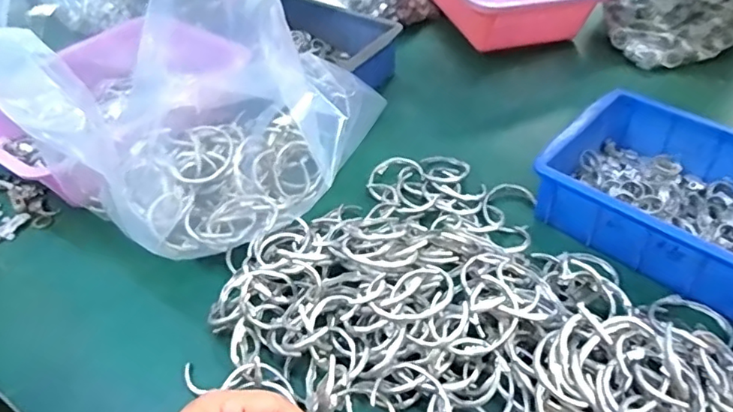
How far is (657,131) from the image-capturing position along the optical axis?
0.58 m

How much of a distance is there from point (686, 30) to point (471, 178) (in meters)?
0.38

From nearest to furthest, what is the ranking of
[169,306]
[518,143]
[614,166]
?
[169,306] < [614,166] < [518,143]

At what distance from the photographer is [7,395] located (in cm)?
45.0

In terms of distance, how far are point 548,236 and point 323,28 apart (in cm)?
46.2

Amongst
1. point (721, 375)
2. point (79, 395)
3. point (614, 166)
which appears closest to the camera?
point (721, 375)

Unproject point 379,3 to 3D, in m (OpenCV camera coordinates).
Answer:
(0.019, -0.298, 0.802)

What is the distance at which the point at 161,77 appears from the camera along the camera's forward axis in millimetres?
827

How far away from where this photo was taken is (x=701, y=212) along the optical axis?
523 millimetres

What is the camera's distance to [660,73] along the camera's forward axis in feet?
2.40

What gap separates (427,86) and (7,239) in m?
0.53

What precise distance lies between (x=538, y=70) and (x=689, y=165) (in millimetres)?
272

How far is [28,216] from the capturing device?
0.59 m

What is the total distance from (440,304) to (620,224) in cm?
19.9

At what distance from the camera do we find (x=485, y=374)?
1.347 ft

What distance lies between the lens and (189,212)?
20.64 inches

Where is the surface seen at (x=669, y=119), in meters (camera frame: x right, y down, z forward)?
(0.322, -0.092, 0.571)

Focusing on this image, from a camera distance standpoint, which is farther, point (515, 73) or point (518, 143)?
point (515, 73)

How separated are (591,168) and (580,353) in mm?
254

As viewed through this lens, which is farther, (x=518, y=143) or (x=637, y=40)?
(x=637, y=40)

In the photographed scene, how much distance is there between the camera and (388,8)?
0.81m

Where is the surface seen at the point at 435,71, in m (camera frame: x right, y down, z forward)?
(0.099, -0.192, 0.775)

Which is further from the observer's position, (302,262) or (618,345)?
(302,262)
